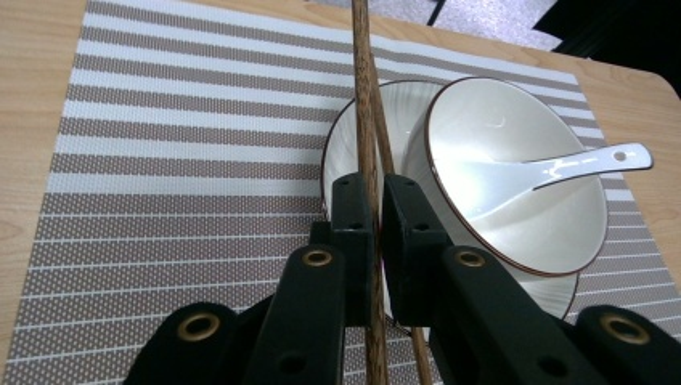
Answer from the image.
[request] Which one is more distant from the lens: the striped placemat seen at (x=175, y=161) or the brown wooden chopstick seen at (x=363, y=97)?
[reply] the striped placemat
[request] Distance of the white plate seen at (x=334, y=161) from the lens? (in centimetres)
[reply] ~20.7 centimetres
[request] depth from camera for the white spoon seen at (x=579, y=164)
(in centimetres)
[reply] ~19.8 centimetres
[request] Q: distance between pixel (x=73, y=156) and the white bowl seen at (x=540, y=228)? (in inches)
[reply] ~10.7 inches
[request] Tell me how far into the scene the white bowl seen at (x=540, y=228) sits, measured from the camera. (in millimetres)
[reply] ~218 millimetres
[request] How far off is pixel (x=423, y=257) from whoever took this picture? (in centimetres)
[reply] ~7.7 centimetres
